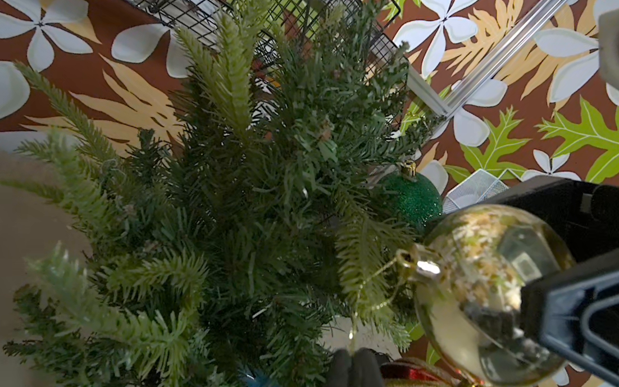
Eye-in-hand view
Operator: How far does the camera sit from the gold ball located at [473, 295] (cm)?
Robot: roughly 11.7 cm
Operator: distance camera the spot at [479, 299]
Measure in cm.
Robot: roughly 11.6 cm
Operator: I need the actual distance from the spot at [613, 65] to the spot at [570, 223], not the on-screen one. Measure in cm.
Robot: roughly 6.7 cm
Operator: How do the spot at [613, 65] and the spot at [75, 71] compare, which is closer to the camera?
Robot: the spot at [613, 65]
